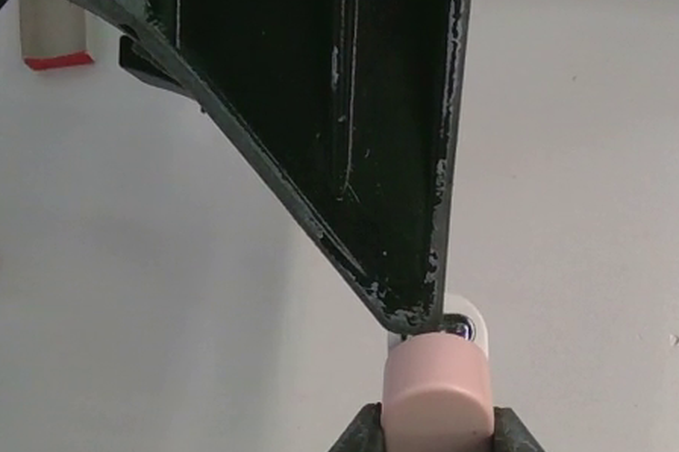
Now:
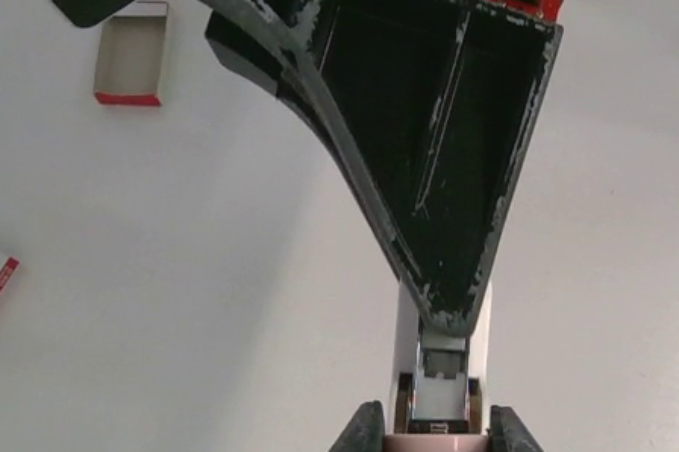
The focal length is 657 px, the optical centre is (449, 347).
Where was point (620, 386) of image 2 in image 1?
[603, 283]
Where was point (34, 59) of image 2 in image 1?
out of view
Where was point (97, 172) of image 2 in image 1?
[44, 142]
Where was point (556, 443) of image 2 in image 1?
[543, 351]
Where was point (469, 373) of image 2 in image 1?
moved
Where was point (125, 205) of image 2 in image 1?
[77, 172]
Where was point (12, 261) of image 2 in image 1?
out of view
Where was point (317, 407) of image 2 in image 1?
[298, 348]
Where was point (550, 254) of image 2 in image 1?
[516, 155]
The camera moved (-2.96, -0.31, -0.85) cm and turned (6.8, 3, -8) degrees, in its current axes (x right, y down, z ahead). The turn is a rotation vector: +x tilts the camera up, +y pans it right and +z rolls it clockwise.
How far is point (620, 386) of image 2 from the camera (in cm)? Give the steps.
In image 1: (603, 283)
Lens distortion: small
With the camera's turn undone = (603, 283) rotated by (-6.8, -3, 8) degrees = (569, 381)
Shift in x = 569 - 620 = -51 px
Pixels from centre = 569 - 449 = 120 px
Depth = (focal length * move right - pixels from centre * move ahead) / shift = (657 * (-2.96) - 120 * (-0.85)) / (-51) = (-1944.72 - (-102)) / (-51) = -1842.72 / (-51) = 36.1 cm
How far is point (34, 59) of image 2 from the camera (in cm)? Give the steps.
In image 1: out of view, so can't triangulate
Estimated depth ~ 39.5 cm
